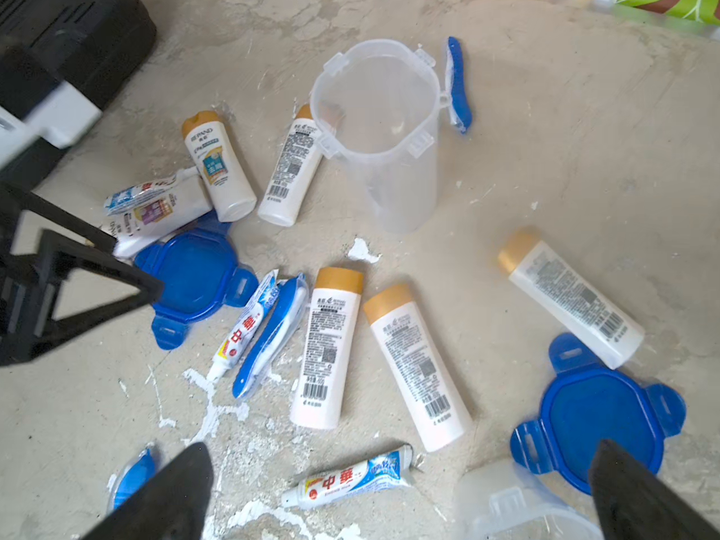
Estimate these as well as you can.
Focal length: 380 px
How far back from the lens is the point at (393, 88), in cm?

26 cm.

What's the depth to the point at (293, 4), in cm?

45 cm.

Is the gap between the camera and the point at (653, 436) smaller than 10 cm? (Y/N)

N.

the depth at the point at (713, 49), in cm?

33 cm.

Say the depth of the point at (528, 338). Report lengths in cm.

31 cm.

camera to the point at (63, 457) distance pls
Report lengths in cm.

37 cm.

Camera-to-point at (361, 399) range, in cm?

33 cm.

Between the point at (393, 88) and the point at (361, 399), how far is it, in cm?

23 cm.

